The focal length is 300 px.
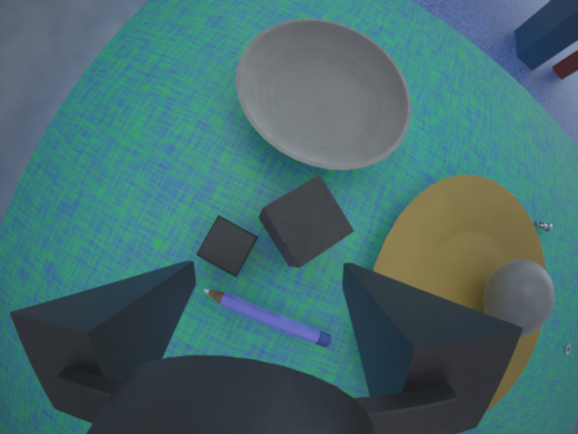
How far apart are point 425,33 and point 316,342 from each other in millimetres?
321

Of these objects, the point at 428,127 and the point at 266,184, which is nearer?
the point at 266,184

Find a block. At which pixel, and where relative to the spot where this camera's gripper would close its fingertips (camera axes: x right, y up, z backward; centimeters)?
[305,222], offset (1.9, 2.4, -2.4)

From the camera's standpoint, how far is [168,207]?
189mm

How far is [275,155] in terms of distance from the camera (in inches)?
8.14

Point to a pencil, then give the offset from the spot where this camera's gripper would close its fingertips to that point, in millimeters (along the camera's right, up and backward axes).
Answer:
[270, 318], offset (-2, -37, -42)

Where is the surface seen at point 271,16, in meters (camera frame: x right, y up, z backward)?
(-0.016, 0.181, -0.225)

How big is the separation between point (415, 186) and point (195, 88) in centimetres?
19.0

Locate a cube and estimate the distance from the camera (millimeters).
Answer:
[227, 246], 166 millimeters

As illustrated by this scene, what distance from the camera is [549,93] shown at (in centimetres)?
159.4

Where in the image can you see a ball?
(520,295)

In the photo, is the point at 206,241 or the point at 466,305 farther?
the point at 466,305

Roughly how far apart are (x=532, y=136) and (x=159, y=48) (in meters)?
0.412

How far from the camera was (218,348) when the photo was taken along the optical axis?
0.595 ft

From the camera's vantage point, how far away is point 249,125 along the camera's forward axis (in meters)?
0.207

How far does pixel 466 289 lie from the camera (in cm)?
21.4

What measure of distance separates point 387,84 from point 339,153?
2.93 inches

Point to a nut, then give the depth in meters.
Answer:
(566, 348), 0.230 meters

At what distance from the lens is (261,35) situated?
185 millimetres

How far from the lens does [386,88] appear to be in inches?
8.29

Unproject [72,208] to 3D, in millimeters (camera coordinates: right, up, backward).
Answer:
(-159, 6, -177)

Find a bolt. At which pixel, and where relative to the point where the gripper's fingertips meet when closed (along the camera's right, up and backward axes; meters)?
(544, 226), offset (0.290, 0.017, -0.100)
